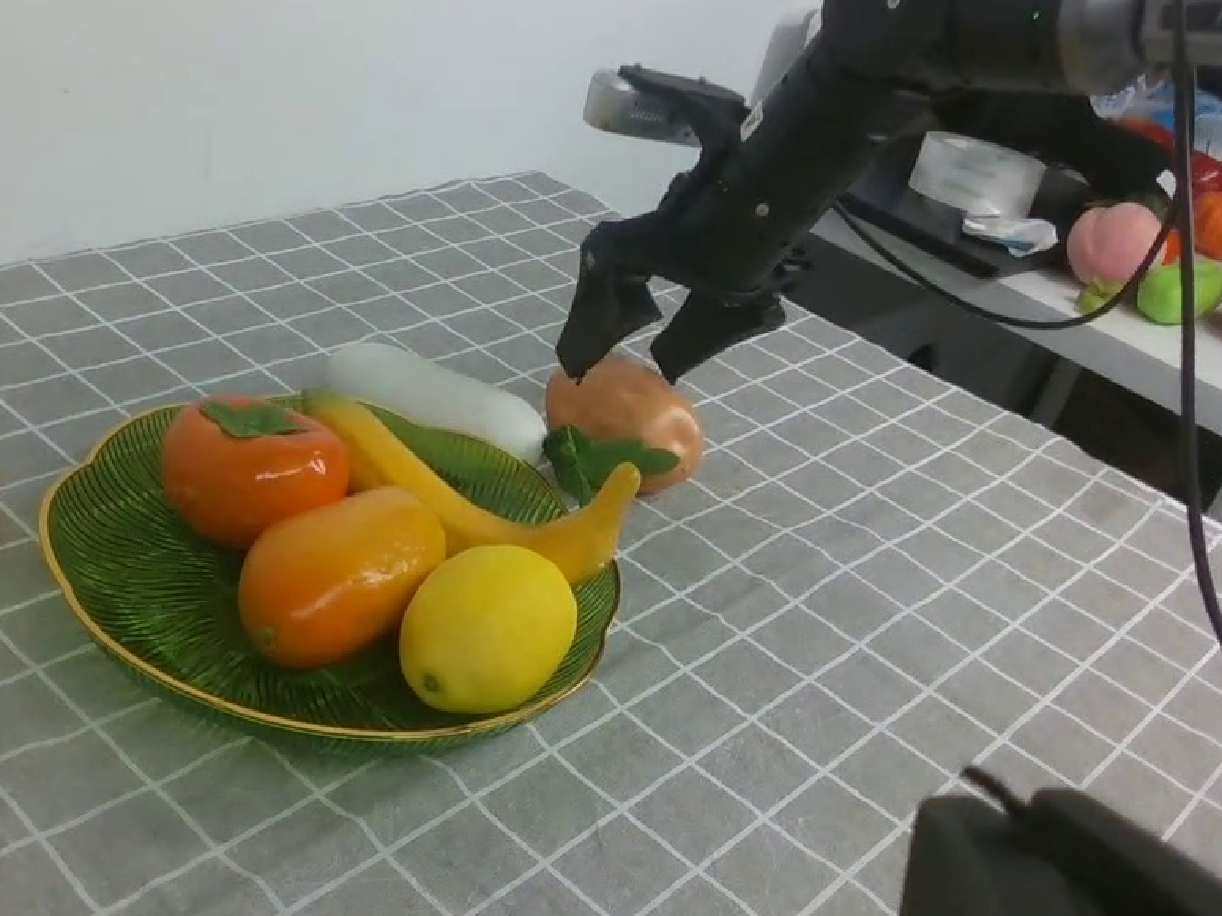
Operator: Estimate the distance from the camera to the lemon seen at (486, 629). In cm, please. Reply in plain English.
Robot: In this image, the depth of the lemon seen at (486, 629) is roughly 57.9 cm.
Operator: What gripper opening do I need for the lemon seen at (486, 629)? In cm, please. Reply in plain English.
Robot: A grasp on the lemon seen at (486, 629) requires a jaw opening of about 8.1 cm.
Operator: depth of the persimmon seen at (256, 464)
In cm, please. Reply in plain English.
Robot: From the look of it, the persimmon seen at (256, 464) is 64.6 cm from the camera.
